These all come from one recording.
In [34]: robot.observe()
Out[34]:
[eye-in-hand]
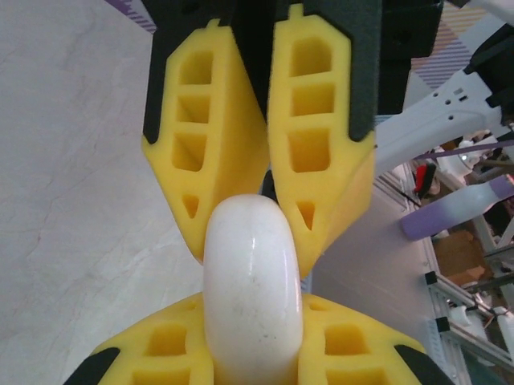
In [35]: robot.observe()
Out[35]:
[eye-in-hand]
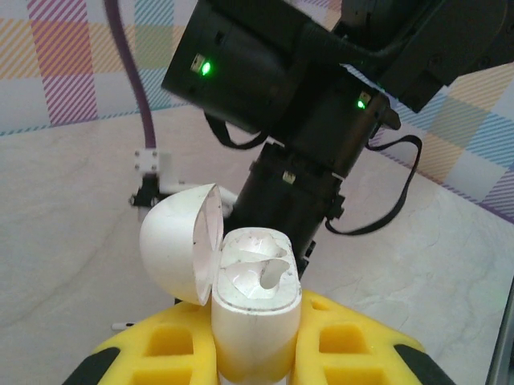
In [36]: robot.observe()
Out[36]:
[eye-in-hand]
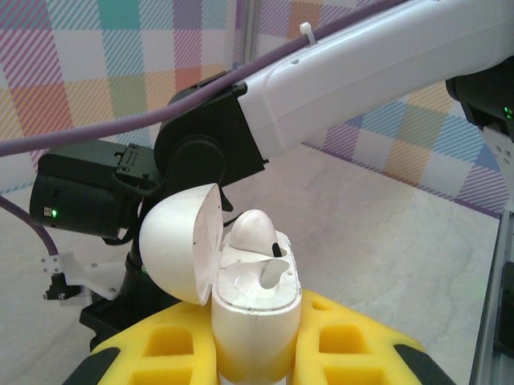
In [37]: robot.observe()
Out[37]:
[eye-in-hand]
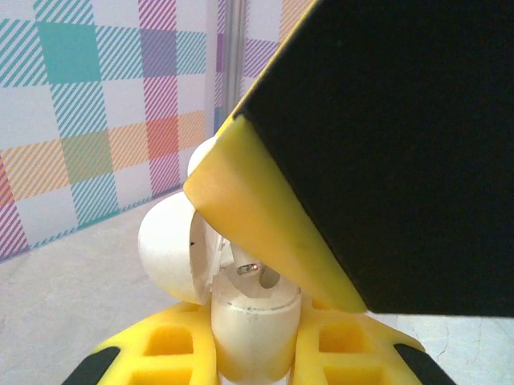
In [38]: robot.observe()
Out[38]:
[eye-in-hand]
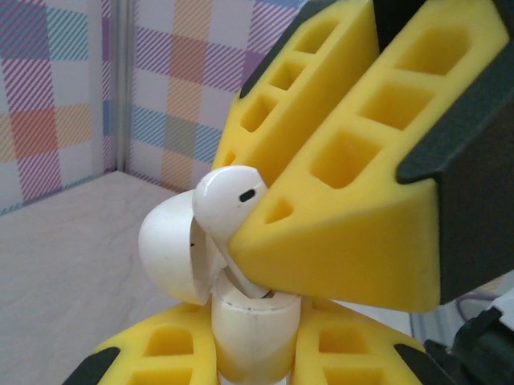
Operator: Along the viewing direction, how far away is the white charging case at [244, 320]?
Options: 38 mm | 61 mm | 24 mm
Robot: 61 mm
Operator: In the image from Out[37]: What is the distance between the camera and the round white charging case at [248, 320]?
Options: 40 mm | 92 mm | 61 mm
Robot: 61 mm
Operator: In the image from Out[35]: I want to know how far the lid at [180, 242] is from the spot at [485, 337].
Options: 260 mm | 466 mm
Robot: 466 mm
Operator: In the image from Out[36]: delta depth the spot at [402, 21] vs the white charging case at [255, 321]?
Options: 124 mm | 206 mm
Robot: 124 mm
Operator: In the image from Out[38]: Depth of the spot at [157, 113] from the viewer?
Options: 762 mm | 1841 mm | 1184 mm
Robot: 762 mm
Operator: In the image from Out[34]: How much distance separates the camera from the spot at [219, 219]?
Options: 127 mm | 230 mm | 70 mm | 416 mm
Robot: 70 mm
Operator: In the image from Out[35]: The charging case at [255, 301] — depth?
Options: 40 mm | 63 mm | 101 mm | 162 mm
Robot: 63 mm
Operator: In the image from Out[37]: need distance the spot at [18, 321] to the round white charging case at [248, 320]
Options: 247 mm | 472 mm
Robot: 472 mm
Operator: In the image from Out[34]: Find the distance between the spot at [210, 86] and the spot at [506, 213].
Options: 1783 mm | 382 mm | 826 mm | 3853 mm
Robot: 3853 mm
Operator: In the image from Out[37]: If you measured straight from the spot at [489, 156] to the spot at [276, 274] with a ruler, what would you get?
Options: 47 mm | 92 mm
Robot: 47 mm
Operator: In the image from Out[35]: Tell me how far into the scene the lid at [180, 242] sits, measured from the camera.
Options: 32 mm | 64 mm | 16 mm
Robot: 64 mm
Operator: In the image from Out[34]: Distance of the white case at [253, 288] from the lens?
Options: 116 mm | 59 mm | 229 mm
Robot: 59 mm
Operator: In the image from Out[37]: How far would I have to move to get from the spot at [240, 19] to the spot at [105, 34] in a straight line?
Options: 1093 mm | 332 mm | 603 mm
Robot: 332 mm
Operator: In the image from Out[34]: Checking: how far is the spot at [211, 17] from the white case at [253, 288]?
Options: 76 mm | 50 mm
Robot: 76 mm
